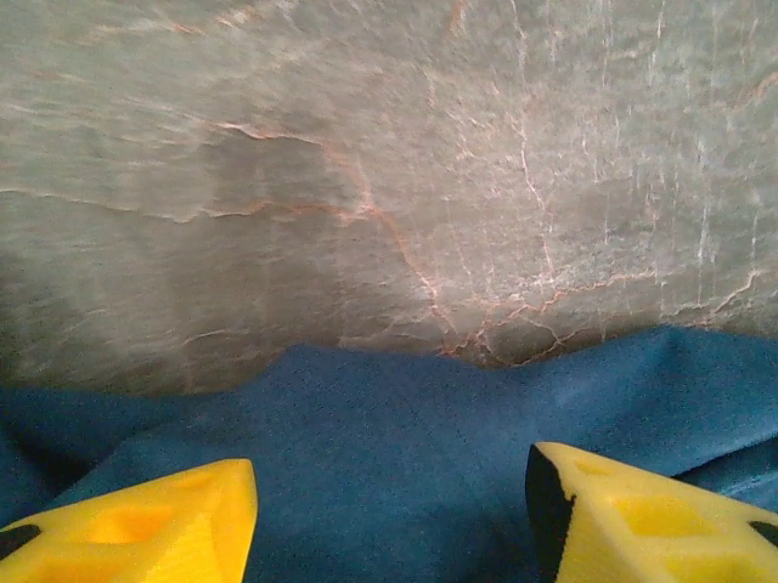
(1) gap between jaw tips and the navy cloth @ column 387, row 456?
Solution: 5.6 centimeters
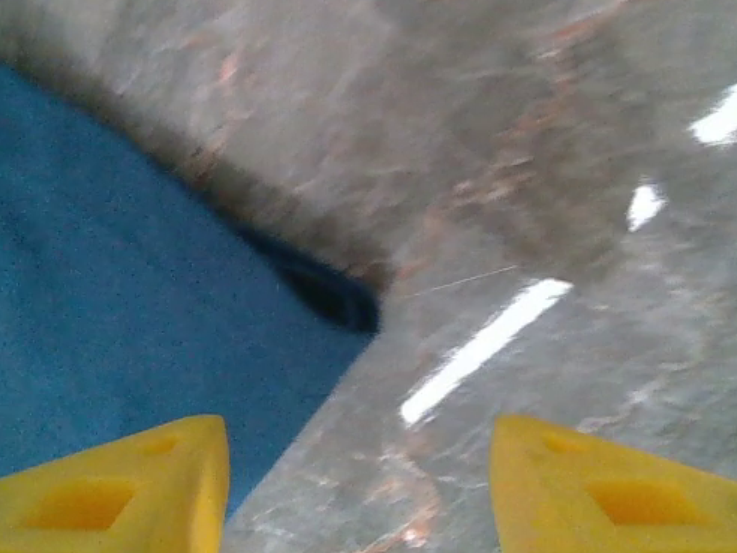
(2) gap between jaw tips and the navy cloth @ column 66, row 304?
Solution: 8.6 centimeters
